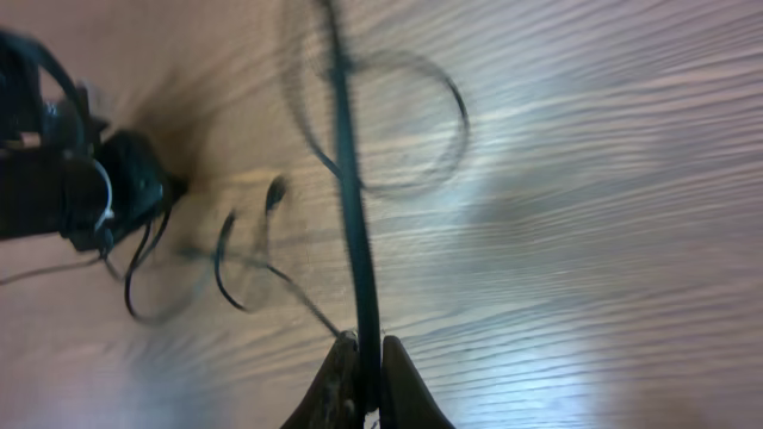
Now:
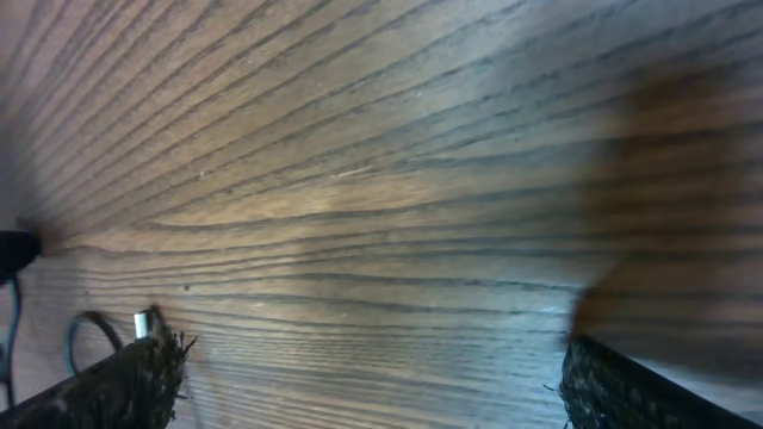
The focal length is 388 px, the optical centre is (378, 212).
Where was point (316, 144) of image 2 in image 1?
[379, 126]
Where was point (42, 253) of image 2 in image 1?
[188, 191]
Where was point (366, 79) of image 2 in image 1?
[400, 105]
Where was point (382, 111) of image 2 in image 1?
[404, 115]
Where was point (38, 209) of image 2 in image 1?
[195, 164]
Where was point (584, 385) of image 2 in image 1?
on the gripper
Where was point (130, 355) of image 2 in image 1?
on the gripper
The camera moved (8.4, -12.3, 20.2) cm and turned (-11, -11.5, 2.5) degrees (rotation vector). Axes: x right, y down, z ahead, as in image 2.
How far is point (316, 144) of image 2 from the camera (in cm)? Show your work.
Match in image 1: (379, 126)
Lens distortion: small
With the camera's turn undone = (379, 126) rotated by (11, 11.5, -2.5) degrees = (455, 39)
Shift in x = 455 - 316 = 139 px
Pixels from centre = 455 - 378 = 77 px
Depth = (focal length · move right - pixels from centre · move ahead) / shift = (388 · 8.4 - 77 · 20.2) / 139 = (3259.2 - 1555.4) / 139 = 1703.8 / 139 = 12.3 cm
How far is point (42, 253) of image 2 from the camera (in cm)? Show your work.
Match in image 1: (188, 191)
Lens distortion: small
With the camera's turn undone = (188, 191) rotated by (11, 11.5, -2.5) degrees = (271, 125)
Shift in x = 271 - 42 = 229 px
Pixels from centre = 271 - 378 = -107 px
Depth = (focal length · move right - pixels from centre · move ahead) / shift = (388 · 8.4 - (-107) · 20.2) / 229 = (3259.2 - (-2161.4)) / 229 = 5420.6 / 229 = 23.7 cm
